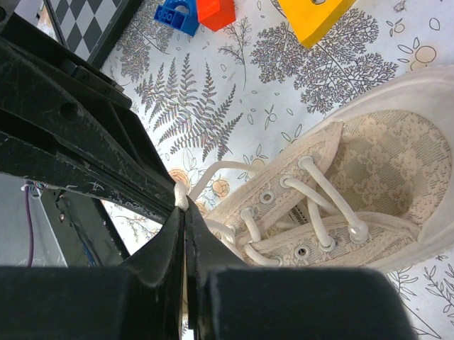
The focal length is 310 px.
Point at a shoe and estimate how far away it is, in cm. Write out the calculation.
Position in the image: (377, 180)
Opposite edges: (328, 116), (400, 267)
Size in the image = sqrt((400 - 328)^2 + (267 - 116)^2) = 167 px
Actual size: about 9.3 cm
Depth = focal length * actual size / size in the image = 310 * 9.3 / 167 = 17.3 cm
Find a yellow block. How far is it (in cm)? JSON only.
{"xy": [313, 18], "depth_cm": 21.9}
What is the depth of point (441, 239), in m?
0.151
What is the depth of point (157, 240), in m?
0.097
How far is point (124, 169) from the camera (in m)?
0.146
